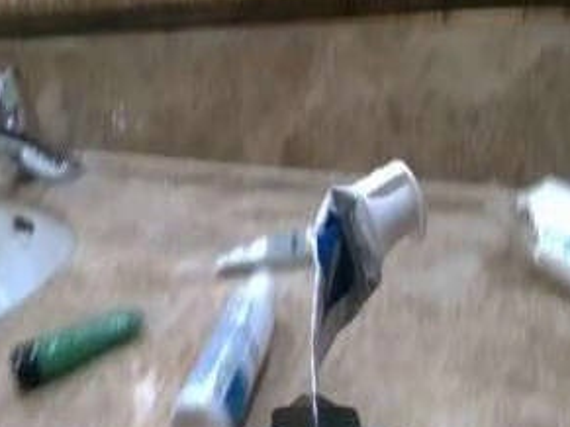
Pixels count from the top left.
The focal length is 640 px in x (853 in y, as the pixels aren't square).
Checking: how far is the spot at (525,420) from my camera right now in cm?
37.8 cm
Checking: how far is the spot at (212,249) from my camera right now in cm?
61.6 cm
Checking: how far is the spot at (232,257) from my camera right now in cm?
57.5 cm
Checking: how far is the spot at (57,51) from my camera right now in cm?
88.4 cm
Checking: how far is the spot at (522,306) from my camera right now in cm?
47.0 cm
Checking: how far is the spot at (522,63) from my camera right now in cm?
57.7 cm
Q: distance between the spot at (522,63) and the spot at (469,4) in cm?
6.2 cm
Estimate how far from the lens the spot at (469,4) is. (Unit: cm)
58.6 cm
